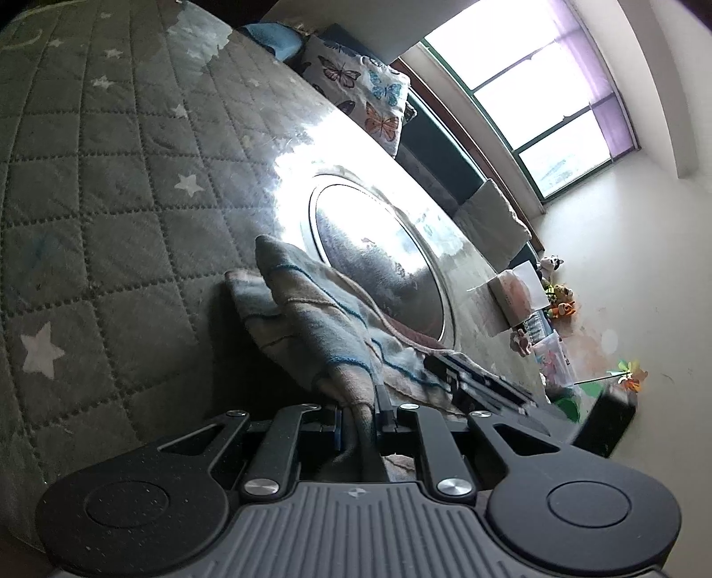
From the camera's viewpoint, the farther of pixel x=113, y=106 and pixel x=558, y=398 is pixel x=558, y=398.
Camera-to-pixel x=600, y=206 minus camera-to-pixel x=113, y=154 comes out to 85.2 inches.
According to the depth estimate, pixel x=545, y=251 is 103.6 inches from the camera.
